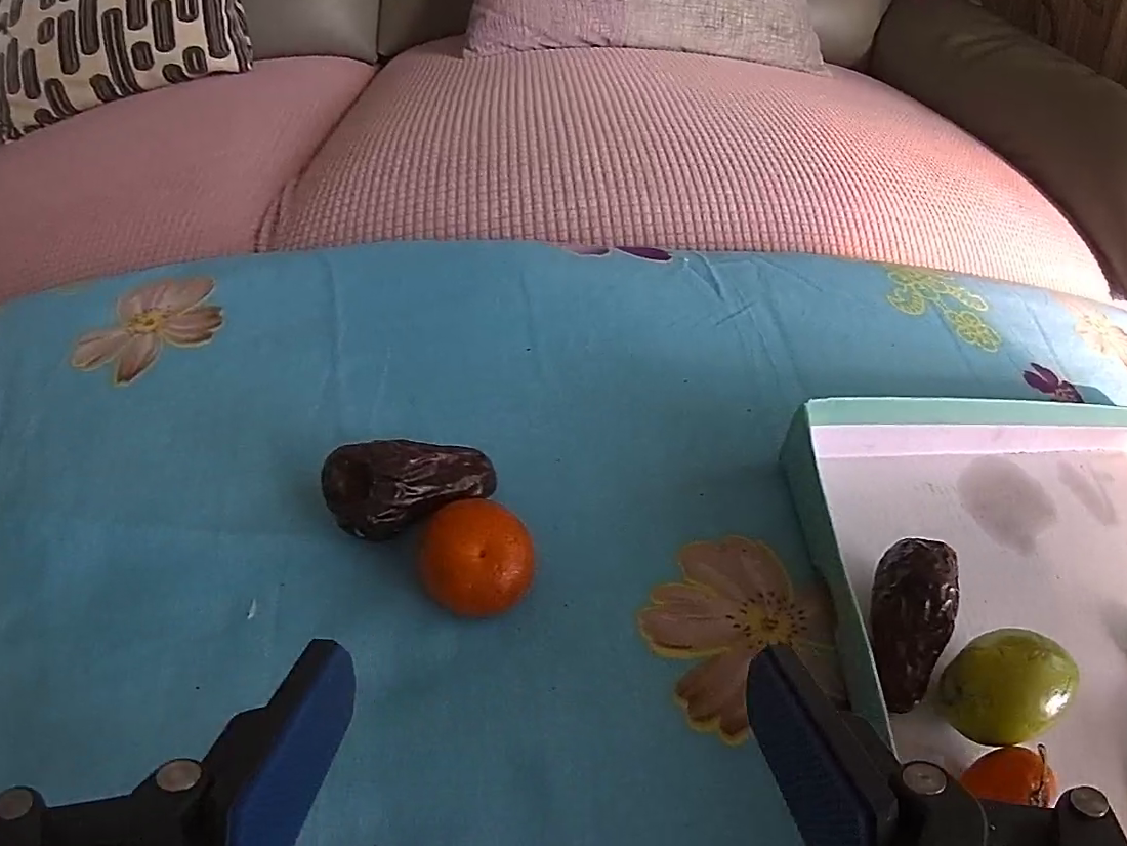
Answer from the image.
Q: When the blue flowered cloth seen at <70, 544> is moved to the pink quilted seat cover seen at <587, 146>, does it go right or left in the photo?
A) right
B) left
A: A
Q: To get the dark wrinkled fruit seen at <382, 488> over to the pink quilted seat cover seen at <587, 146>, would it have to move closer to the camera or farther from the camera?
A) closer
B) farther
A: B
Q: Looking at the picture, is the pink quilted seat cover seen at <587, 146> down or up from the dark wrinkled fruit seen at <382, 488>? Just say which.
A) down
B) up
A: B
Q: Imagine the robot picked up the blue flowered cloth seen at <70, 544> and placed it at the pink quilted seat cover seen at <587, 146>. Would it have moved the object closer to the camera or farther from the camera?
A) farther
B) closer
A: A
